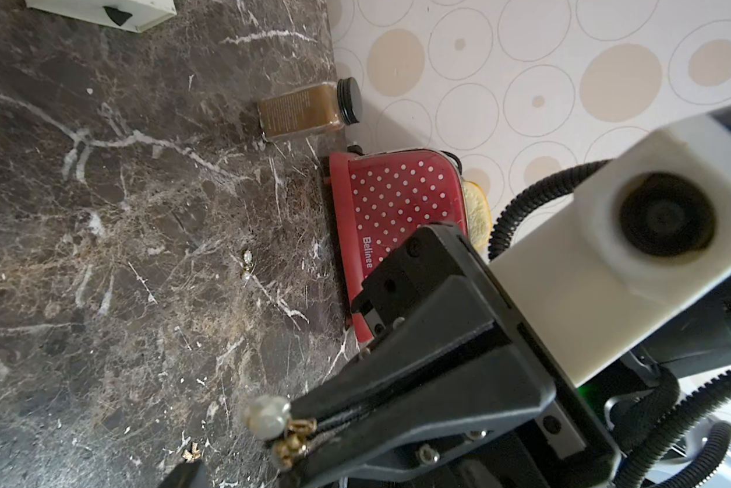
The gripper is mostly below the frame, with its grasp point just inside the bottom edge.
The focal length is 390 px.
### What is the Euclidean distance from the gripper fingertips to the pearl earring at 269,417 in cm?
around 2.1 cm

